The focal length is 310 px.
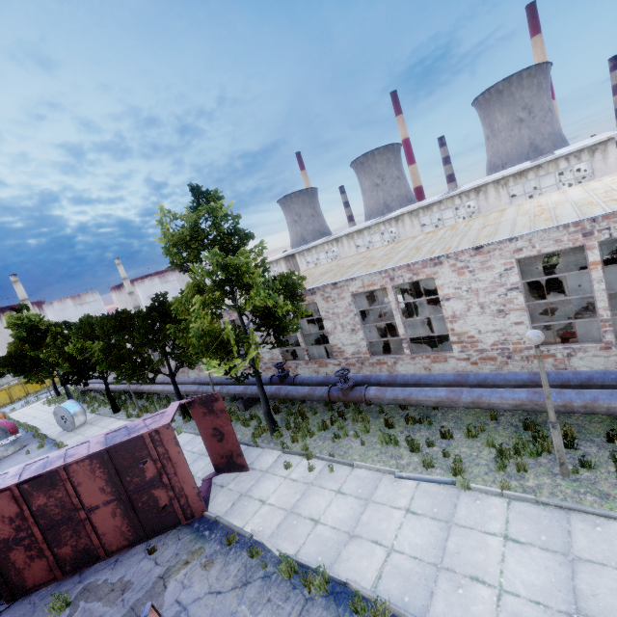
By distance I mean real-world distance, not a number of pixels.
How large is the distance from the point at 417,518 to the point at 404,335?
722 cm

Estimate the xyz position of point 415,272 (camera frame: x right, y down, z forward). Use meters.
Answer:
(4.14, -1.41, 12.00)

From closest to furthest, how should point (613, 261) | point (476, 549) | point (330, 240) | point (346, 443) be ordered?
point (476, 549)
point (346, 443)
point (613, 261)
point (330, 240)

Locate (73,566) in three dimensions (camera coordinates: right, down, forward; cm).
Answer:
(-659, 724, 866)

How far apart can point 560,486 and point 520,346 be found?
509 centimetres

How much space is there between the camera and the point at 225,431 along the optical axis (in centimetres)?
1049

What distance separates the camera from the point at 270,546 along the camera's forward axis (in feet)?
24.2

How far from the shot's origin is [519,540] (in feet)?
19.4

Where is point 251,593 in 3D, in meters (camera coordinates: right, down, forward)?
(-1.22, 6.07, 6.57)

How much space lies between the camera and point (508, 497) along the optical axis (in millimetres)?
6805

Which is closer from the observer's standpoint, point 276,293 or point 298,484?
point 298,484

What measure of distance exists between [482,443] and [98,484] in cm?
1077

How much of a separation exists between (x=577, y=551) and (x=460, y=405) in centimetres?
391

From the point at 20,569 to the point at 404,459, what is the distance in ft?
35.9

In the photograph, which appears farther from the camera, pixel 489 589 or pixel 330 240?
pixel 330 240

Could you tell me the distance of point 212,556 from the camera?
780 centimetres

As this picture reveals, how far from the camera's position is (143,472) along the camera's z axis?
8852 mm

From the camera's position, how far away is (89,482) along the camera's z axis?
28.1ft

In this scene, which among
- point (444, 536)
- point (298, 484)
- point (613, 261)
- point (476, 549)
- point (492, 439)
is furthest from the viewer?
point (613, 261)

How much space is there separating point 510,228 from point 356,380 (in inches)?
309

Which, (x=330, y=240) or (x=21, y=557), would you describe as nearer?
(x=21, y=557)

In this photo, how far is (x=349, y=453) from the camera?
10.0m

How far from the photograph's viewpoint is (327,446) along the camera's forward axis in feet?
35.2
